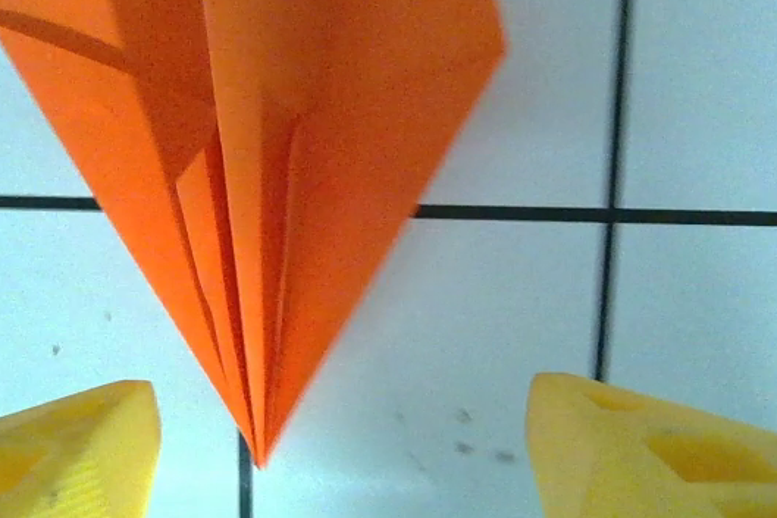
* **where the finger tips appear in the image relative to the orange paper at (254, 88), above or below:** below
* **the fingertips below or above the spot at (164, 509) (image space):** above
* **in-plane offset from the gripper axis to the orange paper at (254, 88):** 0.02 m to the left / 0.03 m up
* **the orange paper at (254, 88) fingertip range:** 0.08 m
